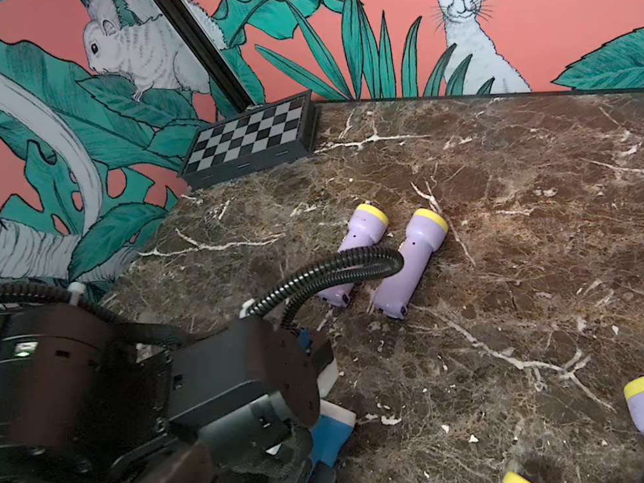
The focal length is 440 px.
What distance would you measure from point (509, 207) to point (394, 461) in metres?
0.291

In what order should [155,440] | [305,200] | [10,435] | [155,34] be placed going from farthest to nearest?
[155,34]
[305,200]
[155,440]
[10,435]

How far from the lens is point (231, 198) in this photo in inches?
31.13

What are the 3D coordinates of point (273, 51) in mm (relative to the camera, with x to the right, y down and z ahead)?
(-81, -330, 842)

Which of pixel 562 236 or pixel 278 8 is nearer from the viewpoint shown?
pixel 562 236

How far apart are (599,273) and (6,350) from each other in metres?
0.450

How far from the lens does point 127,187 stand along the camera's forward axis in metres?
0.859

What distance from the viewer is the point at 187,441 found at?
250 millimetres

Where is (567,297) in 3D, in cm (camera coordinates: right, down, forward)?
(25.0, 5.5, 40.5)

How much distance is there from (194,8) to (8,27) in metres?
0.271

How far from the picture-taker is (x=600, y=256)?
0.409 metres

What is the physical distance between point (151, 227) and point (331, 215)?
1.323 feet

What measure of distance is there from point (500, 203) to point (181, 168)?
1.896 ft

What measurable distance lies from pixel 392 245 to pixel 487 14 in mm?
336

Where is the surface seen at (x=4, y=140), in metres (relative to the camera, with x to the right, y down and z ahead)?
(-0.425, -0.136, 0.729)

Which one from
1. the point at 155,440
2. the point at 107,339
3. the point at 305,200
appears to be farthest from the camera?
the point at 305,200

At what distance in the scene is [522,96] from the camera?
1.941 feet

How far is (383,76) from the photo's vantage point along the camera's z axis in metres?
0.755

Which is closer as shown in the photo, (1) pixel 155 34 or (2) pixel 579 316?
(2) pixel 579 316

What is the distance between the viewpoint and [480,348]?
0.428m

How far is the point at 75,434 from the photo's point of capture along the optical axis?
22.7cm

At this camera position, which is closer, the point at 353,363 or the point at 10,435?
the point at 10,435

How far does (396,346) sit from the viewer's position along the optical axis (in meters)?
0.479
